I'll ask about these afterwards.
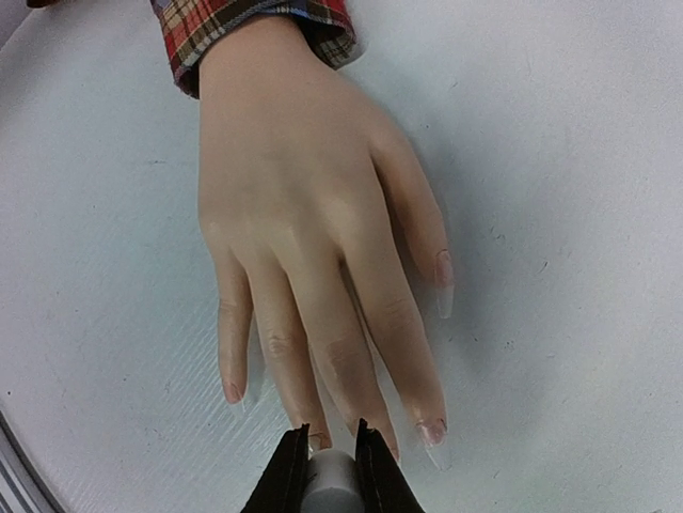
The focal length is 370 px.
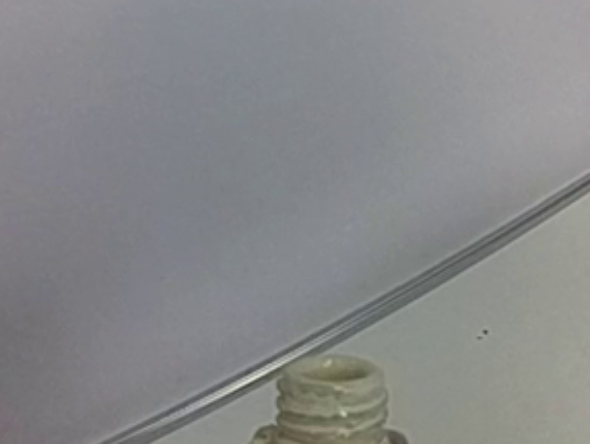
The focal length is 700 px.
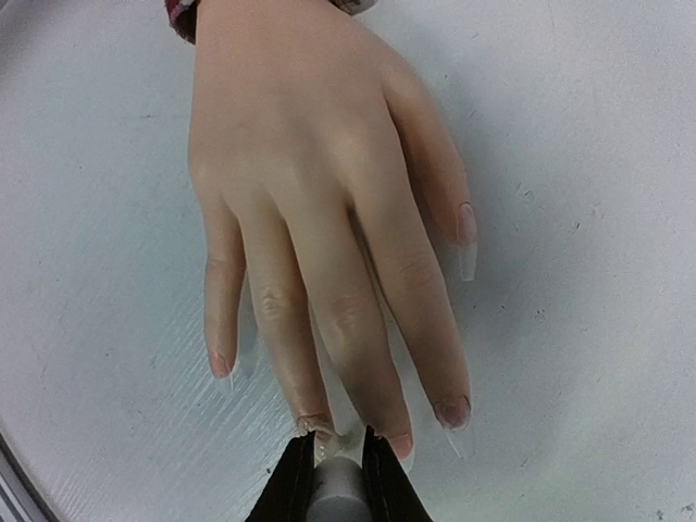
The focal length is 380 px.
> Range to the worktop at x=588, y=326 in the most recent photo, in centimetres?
Maybe 11.6 cm.
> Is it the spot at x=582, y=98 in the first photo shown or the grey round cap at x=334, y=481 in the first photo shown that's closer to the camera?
The nearer one is the grey round cap at x=334, y=481 in the first photo shown.
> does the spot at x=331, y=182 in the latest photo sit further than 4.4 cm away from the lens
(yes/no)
yes
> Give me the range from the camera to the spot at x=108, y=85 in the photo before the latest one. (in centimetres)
Estimated at 57.9 cm.
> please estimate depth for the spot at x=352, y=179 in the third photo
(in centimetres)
Depth: 10.0 cm.
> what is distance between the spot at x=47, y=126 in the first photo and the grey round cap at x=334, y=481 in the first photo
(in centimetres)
Roughly 28.3 cm in a straight line.
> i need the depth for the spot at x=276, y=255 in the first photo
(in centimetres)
The camera is 11.9 cm from the spot at x=276, y=255 in the first photo.
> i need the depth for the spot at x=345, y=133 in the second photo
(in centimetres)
Roughly 70.3 cm from the viewpoint.
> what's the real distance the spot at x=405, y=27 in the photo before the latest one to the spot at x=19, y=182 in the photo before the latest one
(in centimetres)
The distance is about 40.3 cm.
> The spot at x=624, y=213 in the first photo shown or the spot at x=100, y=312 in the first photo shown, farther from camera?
The spot at x=100, y=312 in the first photo shown is farther.
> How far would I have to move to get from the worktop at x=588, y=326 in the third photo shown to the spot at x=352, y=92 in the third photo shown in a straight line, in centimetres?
It's about 11.6 cm.
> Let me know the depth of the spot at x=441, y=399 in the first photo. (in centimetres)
Close to 11.2 cm.
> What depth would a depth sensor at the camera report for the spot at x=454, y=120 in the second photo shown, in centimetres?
Roughly 76.1 cm.
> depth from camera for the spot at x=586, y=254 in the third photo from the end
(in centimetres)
It's about 13.5 cm away.
